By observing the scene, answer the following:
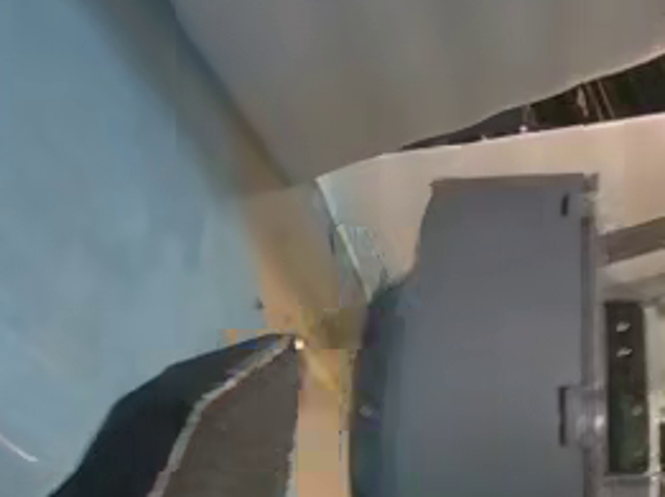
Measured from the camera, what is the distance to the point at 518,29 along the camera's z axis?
894 millimetres

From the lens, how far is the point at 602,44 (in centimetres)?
91.5

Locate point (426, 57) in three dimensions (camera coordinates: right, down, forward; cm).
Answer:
(8.8, -17.5, 91.4)

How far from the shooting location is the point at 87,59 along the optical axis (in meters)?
0.565

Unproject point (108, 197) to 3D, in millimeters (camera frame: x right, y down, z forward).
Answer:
(-108, -25, 516)

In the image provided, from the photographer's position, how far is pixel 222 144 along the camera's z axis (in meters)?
0.827

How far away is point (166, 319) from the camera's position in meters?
0.534

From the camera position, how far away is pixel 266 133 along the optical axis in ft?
3.179

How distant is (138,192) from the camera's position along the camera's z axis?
0.571 meters

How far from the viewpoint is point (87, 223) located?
0.475 m

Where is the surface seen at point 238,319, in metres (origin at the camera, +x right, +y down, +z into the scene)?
(-0.060, 0.048, 0.689)

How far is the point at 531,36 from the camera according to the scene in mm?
902
